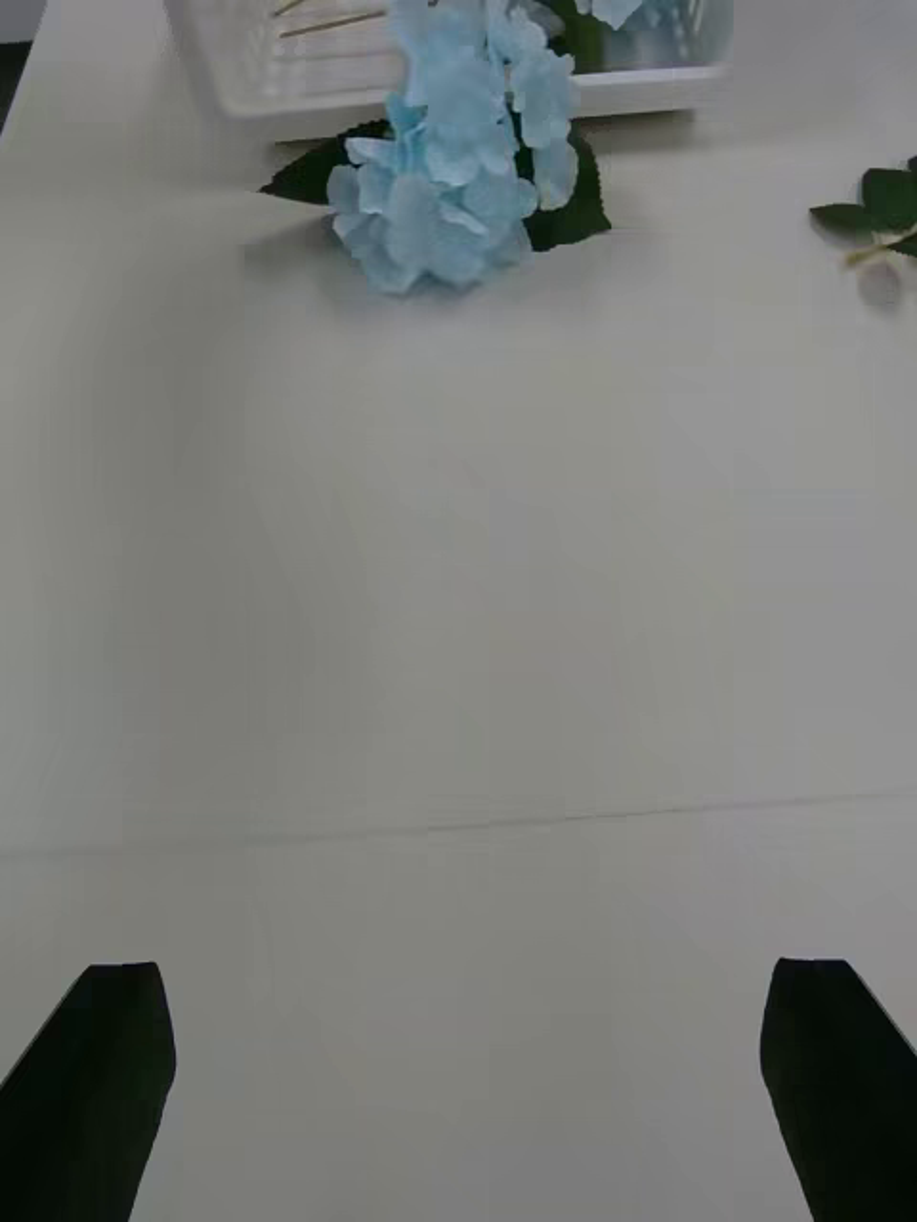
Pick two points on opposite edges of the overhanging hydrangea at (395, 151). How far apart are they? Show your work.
Physical size ≈ 18.0 cm
Endpoints: (276, 178), (572, 111)
Apparent size = √((572 − 276)² + (178 − 111)²) = 303 px
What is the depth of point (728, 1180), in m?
0.254
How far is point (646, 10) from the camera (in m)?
0.540
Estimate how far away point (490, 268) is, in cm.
46.3
